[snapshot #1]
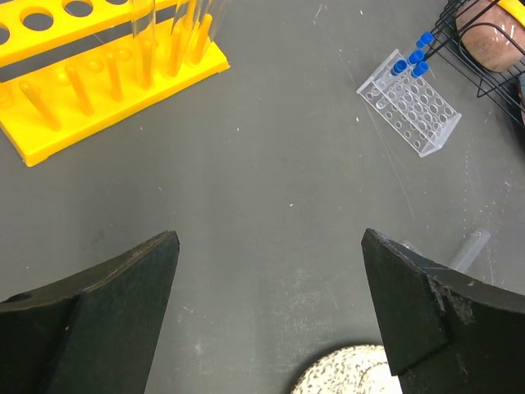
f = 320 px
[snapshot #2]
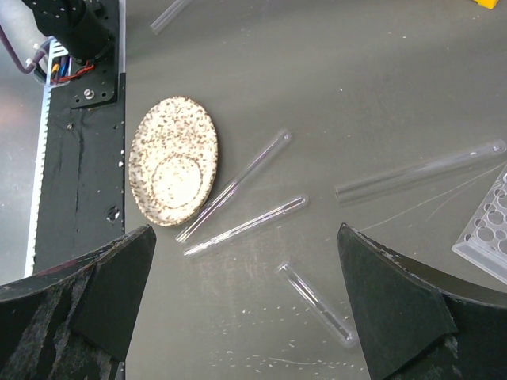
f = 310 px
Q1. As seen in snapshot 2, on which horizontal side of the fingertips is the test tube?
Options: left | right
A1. right

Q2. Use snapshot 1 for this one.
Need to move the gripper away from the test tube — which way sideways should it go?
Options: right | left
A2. right

